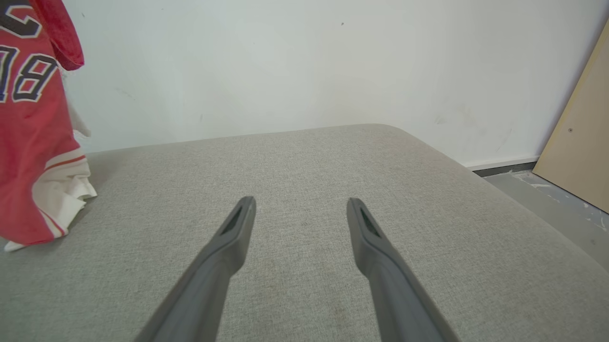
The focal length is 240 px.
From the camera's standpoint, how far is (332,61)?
597 millimetres

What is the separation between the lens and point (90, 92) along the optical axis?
0.515 metres

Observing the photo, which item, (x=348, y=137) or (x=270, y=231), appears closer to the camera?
(x=270, y=231)

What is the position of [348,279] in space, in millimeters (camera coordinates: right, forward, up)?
(38, 188, -87)

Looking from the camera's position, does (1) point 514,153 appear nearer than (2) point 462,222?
No

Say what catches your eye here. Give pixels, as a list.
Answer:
- beige board [580,142]
- garment [33,142]

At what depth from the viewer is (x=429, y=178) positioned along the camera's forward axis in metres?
0.310

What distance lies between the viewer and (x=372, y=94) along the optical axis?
666mm

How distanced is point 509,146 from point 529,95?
203 mm

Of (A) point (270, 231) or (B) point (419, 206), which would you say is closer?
(A) point (270, 231)

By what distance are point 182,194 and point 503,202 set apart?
1.253 ft

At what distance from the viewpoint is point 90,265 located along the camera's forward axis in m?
0.192

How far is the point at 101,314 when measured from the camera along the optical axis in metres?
0.163

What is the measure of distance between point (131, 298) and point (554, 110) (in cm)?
135.5

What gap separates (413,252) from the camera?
0.685 ft

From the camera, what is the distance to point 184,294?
0.197 ft

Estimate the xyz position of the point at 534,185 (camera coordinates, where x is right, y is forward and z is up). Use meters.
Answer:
(0.935, 0.902, -0.057)

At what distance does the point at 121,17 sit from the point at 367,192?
0.593m
